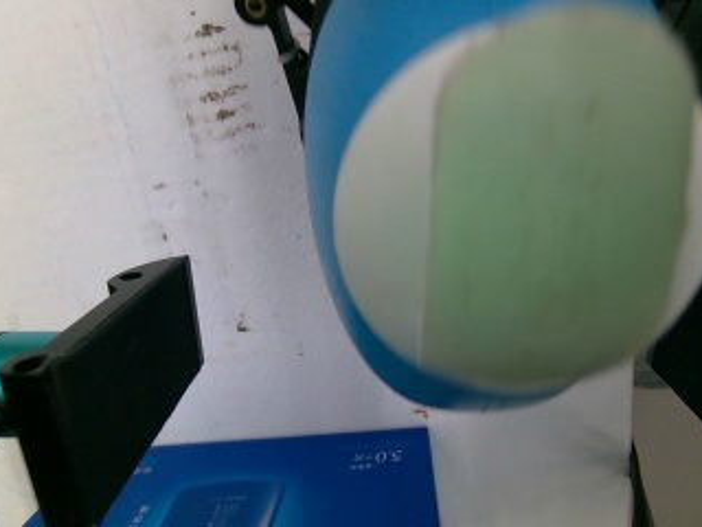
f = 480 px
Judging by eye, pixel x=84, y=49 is 27.9 cm from the camera.
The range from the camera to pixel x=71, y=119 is 29.1 cm.
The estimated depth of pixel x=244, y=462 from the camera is 31.9 cm.
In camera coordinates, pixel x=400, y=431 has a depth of 32.8 cm.
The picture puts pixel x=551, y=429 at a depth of 32.4 cm.
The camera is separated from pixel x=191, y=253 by 30.8 cm.
